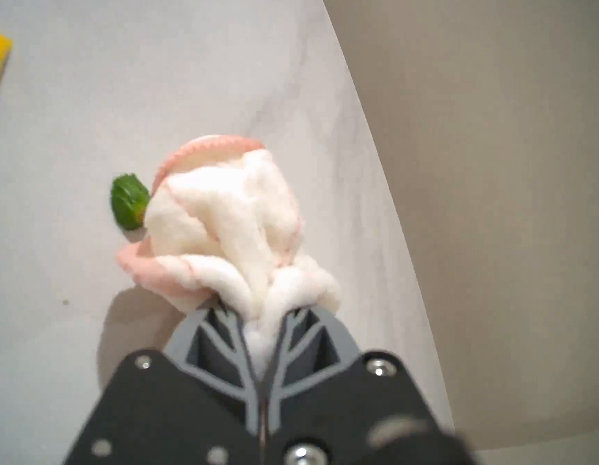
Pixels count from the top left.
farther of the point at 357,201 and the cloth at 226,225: the point at 357,201
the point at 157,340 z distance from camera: 4.9 inches
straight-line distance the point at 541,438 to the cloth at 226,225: 52.6 inches
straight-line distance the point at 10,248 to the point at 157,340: 2.4 inches
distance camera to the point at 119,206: 4.6 inches
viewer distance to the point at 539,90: 26.1 inches
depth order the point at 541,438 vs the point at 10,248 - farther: the point at 541,438
